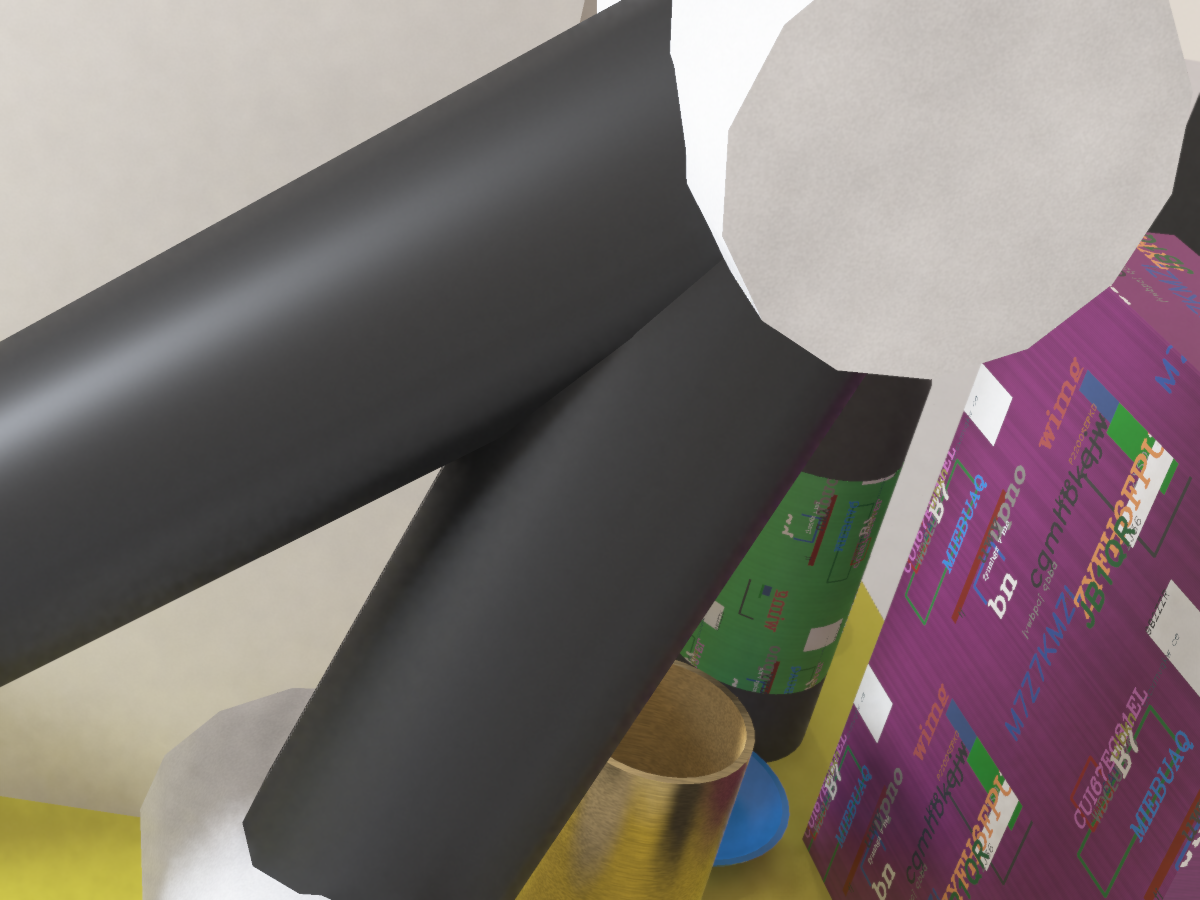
Input: distance from camera to the point at (902, 242)?
Output: 0.352 m
Input: distance from camera to the point at (900, 407)?
Output: 0.696 m
Input: distance from camera to the point at (679, 351)?
Output: 0.380 m
Input: distance from camera to the point at (250, 593)?
Output: 0.620 m
Input: distance from camera to the point at (858, 672)?
Output: 0.860 m
